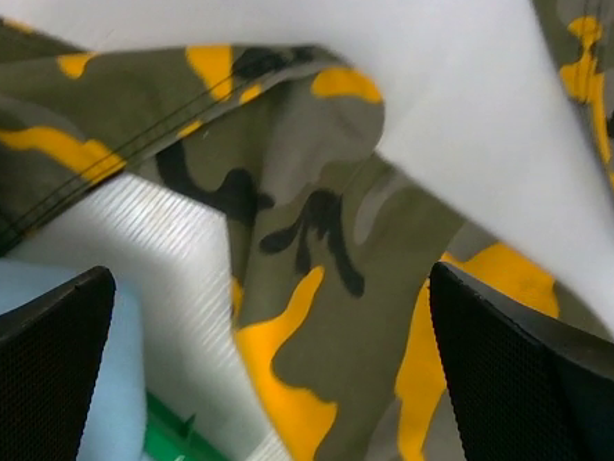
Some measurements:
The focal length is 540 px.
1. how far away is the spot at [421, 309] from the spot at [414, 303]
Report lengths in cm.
0.5 cm
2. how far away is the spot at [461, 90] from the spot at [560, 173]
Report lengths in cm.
7.6 cm
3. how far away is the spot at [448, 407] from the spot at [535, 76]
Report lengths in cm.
20.0 cm
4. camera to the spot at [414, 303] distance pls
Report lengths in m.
0.323 m
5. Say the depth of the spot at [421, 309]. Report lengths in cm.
32.4 cm
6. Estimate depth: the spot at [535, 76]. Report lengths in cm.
31.6 cm
